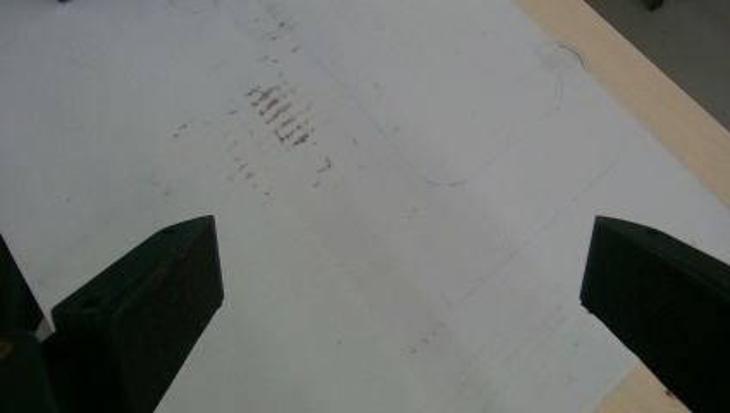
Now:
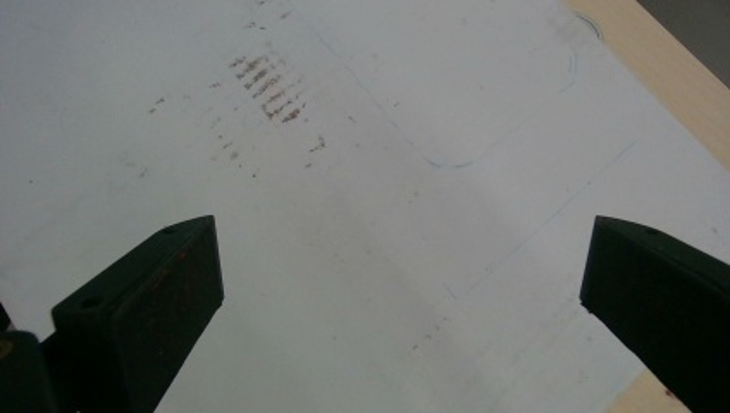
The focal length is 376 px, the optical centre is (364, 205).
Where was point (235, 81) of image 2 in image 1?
[250, 109]
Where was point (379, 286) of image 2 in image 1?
[381, 294]
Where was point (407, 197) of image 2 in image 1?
[406, 212]
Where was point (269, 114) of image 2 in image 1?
[281, 138]
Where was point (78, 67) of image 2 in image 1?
[111, 98]
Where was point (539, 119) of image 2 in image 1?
[528, 141]
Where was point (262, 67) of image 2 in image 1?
[275, 96]
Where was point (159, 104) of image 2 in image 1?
[182, 129]
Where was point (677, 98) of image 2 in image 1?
[657, 121]
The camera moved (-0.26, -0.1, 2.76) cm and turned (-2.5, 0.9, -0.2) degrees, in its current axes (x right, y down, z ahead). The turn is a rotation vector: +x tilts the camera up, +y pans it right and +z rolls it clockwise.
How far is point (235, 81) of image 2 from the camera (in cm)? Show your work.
Match in image 1: (250, 109)
Lens distortion: small
Corrected for the turn = (250, 109) rotated by (2.5, -0.9, 0.2) degrees = (242, 90)
Shift in y = 90 - 81 = 9 px, too small to triangulate
Depth by eye ≈ 30.3 cm
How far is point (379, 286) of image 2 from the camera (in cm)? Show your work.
Match in image 1: (381, 294)
Lens distortion: small
Corrected for the turn = (381, 294) rotated by (2.5, -0.9, 0.2) degrees = (375, 277)
Shift in y = 277 - 286 = -9 px, too small to triangulate
Depth by eye ≈ 27.2 cm
